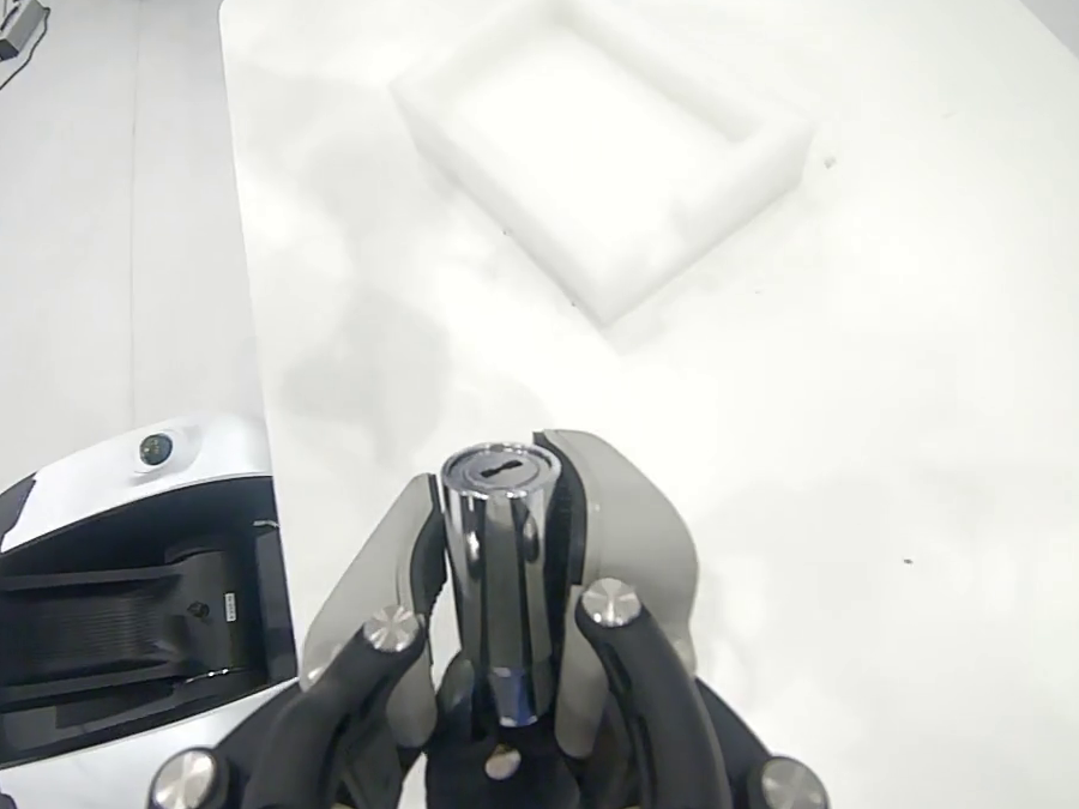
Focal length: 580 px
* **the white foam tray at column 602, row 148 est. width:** 6.6 in
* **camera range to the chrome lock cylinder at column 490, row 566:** 4.0 in
